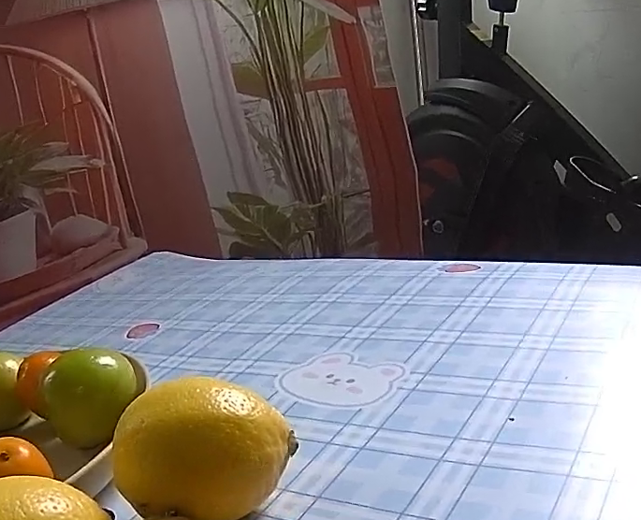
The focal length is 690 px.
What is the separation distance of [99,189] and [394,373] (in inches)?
28.70

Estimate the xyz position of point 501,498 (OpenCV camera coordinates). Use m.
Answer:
(0.063, 0.080, 0.225)

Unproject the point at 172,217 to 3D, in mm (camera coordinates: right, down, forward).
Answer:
(-217, -66, 1022)

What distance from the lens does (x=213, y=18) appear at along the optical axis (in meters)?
1.012

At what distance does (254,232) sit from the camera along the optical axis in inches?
42.99

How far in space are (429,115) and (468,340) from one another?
0.959m

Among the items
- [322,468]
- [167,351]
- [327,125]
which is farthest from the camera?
[327,125]

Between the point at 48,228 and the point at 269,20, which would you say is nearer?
the point at 48,228

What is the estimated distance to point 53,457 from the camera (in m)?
0.306

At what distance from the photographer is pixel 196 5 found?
0.996 meters

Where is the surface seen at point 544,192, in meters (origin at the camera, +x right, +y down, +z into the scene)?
(0.370, -0.121, 1.124)

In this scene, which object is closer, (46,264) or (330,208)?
(46,264)

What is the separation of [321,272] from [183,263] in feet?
0.572

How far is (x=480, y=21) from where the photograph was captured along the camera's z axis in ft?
3.857

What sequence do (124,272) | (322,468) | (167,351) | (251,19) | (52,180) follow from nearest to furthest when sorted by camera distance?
(322,468) → (167,351) → (124,272) → (52,180) → (251,19)

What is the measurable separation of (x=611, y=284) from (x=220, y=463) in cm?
27.1

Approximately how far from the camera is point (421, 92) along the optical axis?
4.412 ft

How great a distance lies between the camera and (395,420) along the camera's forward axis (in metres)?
0.292

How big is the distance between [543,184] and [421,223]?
239 millimetres

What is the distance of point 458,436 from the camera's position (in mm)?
269

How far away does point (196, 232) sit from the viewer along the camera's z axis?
3.431 ft

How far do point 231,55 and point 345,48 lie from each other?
20.2cm

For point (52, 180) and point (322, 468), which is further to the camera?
point (52, 180)
